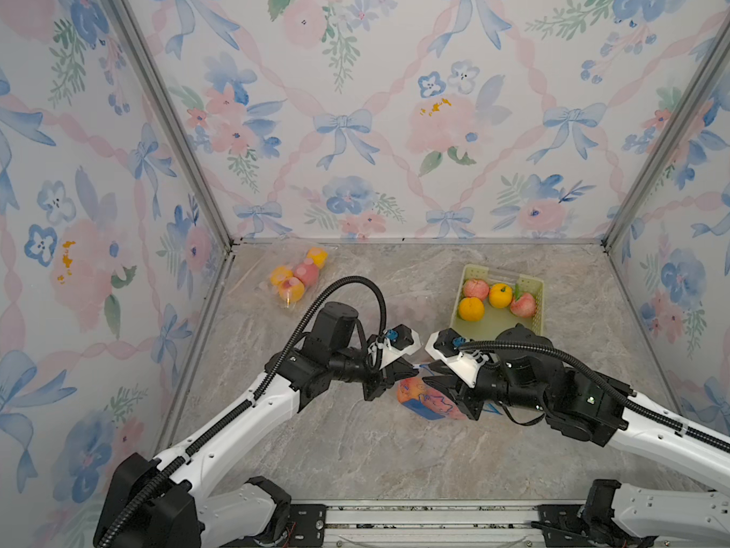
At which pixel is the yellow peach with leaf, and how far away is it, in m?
(500, 295), 1.040 m
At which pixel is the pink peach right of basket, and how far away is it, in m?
(524, 307), 1.007 m
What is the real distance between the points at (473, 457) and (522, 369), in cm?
42.1
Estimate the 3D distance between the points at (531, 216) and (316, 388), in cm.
87.8
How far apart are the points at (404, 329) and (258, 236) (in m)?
0.77
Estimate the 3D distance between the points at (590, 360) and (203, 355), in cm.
95.5
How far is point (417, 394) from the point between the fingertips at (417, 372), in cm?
6.9
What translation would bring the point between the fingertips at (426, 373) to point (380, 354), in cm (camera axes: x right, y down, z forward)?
-7.7, -4.0, -4.0
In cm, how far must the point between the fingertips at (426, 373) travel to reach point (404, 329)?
9.5
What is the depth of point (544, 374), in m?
0.50
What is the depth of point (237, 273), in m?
1.15
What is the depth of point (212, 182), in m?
1.09
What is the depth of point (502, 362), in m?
0.52
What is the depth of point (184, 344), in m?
1.04
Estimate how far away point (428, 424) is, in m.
0.88
